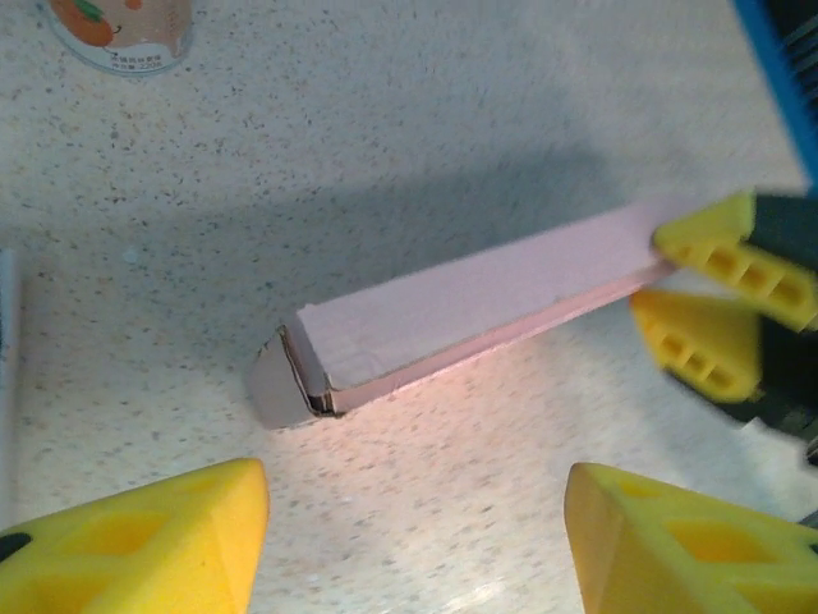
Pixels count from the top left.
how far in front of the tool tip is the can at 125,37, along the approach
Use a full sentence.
Projected onto the approach axis, the distance from the fingertips to the can at 125,37 comes to 225 mm.

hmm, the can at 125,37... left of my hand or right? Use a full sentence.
To center on the can at 125,37, the arm must translate left.

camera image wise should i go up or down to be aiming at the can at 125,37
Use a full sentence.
Per the wrist feed, pointing the jaws at the can at 125,37 needs a move up.

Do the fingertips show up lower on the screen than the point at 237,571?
No.

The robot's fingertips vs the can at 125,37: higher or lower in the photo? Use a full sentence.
In the photo, the robot's fingertips appear lower than the can at 125,37.

